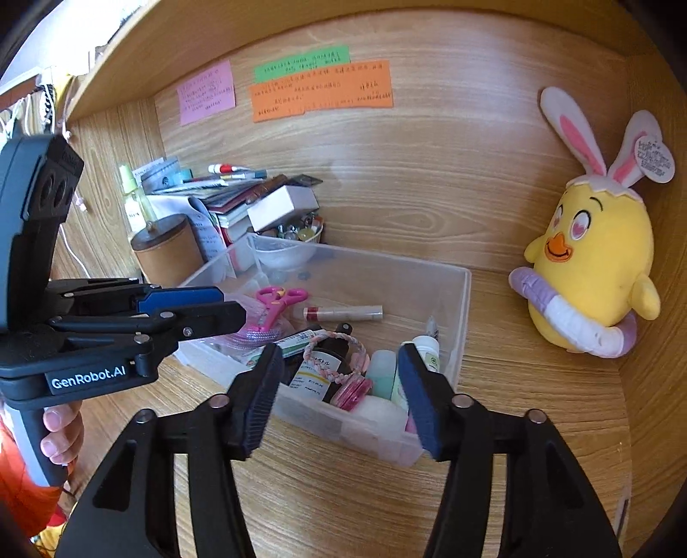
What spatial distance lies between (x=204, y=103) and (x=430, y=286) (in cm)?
45.5

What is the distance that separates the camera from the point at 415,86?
23.3 centimetres

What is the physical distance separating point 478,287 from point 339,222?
0.708 ft

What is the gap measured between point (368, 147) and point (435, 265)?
182 millimetres

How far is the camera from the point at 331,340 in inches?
8.59

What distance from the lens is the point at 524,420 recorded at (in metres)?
0.06

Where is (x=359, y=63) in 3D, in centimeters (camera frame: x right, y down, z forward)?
(2.5, -26.6, 23.6)

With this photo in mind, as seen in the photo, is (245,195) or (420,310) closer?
(420,310)

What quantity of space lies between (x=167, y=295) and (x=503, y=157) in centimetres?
35.4

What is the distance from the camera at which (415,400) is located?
0.285ft

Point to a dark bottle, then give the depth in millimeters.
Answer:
(319,373), 184 millimeters

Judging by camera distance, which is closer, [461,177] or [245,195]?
[461,177]

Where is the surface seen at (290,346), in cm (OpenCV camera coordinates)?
(-3.7, 4.8, 20.2)

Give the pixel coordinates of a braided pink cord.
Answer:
(339, 343)

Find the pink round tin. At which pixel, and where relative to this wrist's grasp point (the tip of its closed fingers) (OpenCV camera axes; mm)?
(352, 392), offset (8, 32, 31)

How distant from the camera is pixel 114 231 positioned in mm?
363

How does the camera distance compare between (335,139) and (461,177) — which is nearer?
(461,177)

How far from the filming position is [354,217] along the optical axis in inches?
14.56

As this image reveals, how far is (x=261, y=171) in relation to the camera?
14.62 inches

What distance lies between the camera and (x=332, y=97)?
27.5 cm
